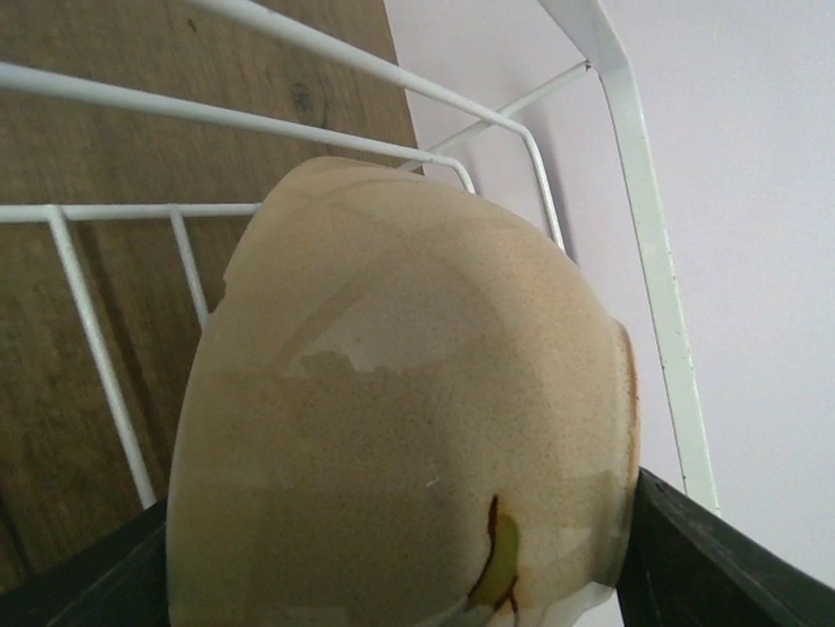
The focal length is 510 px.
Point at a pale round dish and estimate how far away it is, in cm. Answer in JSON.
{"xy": [407, 450], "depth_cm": 7.0}
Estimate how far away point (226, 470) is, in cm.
6.6
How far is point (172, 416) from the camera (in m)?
0.14
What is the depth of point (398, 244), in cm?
7.7
